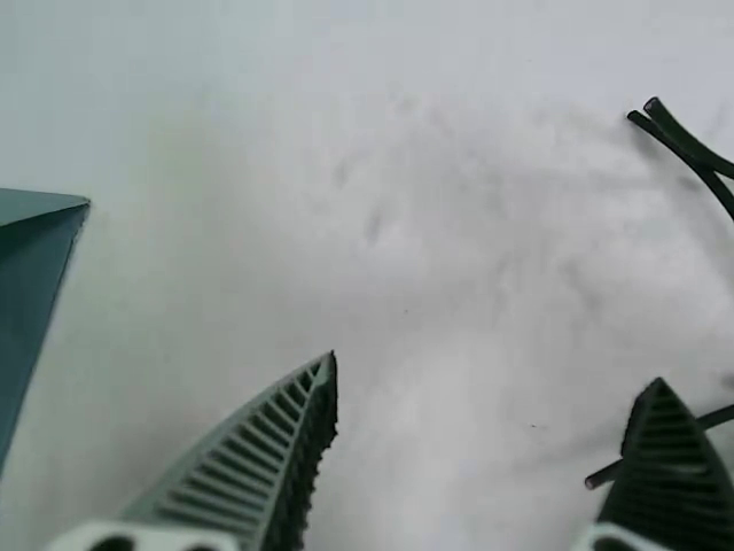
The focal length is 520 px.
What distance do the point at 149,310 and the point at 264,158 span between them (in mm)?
71

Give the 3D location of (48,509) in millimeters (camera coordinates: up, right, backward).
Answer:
(-79, -108, -175)

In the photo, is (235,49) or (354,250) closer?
(354,250)

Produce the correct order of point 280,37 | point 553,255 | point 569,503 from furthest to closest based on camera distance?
point 280,37
point 553,255
point 569,503

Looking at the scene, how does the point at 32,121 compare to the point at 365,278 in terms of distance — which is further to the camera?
the point at 32,121

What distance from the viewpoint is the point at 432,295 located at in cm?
18.1

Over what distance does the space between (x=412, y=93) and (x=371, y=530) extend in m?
0.157

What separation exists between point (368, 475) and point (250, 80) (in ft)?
0.517

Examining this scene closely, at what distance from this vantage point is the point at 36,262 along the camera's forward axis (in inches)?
7.60

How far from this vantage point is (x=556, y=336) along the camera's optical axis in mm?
173

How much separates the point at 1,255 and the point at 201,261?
72 millimetres

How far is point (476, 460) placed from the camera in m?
0.165

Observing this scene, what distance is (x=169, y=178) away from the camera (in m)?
0.203

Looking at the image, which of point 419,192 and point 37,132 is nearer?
point 419,192

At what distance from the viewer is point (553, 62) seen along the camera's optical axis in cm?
19.9

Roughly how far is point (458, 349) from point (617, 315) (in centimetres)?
5.4

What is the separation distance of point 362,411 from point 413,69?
132mm

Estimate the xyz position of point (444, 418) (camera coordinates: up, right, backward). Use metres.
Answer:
(-0.046, 0.025, -0.170)

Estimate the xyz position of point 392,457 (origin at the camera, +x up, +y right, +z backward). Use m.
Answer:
(-0.058, 0.008, -0.168)

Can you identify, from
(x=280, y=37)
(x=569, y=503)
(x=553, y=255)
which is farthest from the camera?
(x=280, y=37)

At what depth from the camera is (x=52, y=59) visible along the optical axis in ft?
0.737

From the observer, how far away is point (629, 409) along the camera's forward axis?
0.164 metres

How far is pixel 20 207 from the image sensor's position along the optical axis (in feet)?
0.643
